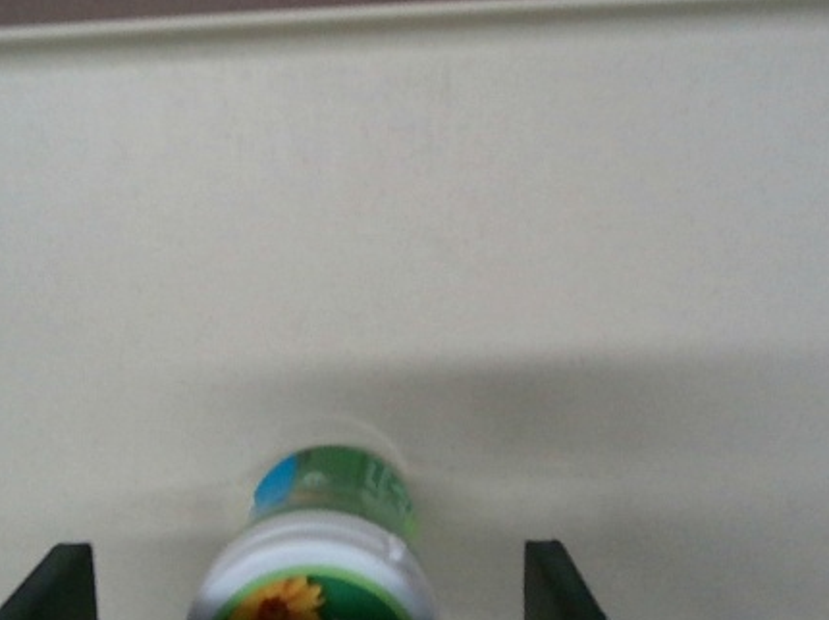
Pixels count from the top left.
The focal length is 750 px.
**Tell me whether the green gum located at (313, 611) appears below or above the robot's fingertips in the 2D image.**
below

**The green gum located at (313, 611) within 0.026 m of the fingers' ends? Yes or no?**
yes

